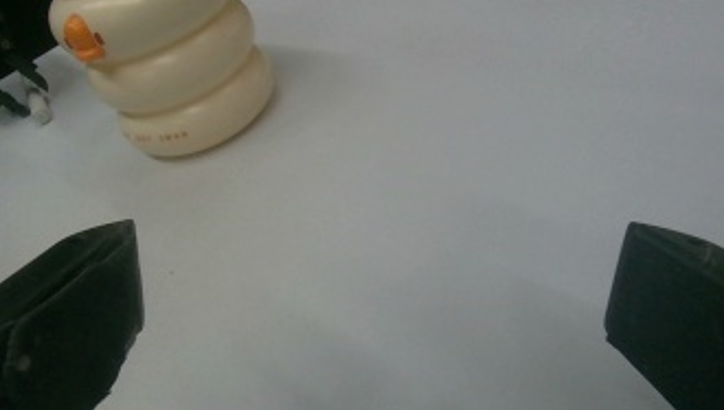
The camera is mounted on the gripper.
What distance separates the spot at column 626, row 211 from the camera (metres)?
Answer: 0.182 metres
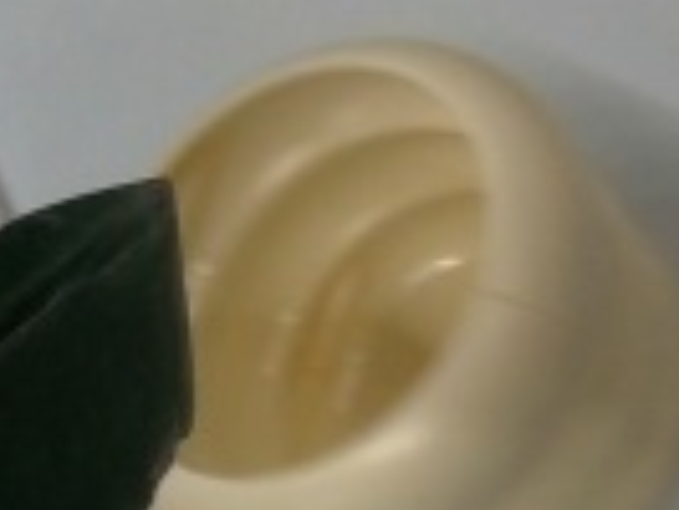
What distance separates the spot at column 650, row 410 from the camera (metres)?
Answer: 0.222 metres
